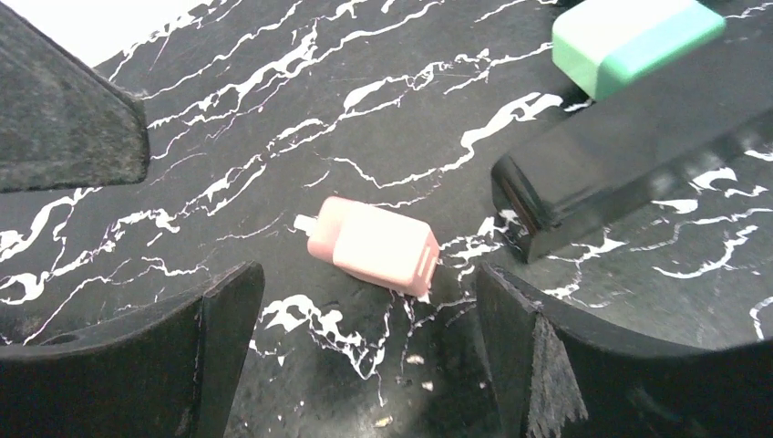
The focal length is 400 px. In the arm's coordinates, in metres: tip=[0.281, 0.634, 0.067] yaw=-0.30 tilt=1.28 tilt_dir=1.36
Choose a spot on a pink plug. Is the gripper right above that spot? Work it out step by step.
Pink plug: at (379, 244)
Where the gripper would land: (366, 269)
Gap right in the picture ~ 0.006 m
Gap up in the picture ~ 0.009 m
Picture right, in the arm's axes = (cos(yaw), sin(yaw)) = (cos(-0.30), sin(-0.30)) = (0.955, -0.296)
Picture up, in the arm's axes = (-sin(yaw), cos(yaw)) = (0.296, 0.955)
Move = gap right * picture right + gap up * picture up = 0.006 * (0.955, -0.296) + 0.009 * (0.296, 0.955) = (0.008, 0.007) m
New position = tip + move = (0.281, 0.634) + (0.008, 0.007) = (0.289, 0.641) m
Distance to move = sqrt(0.008**2 + 0.007**2) = 0.011 m
Lined up (within 0.02 m)? 0.011 < 0.02, so yes
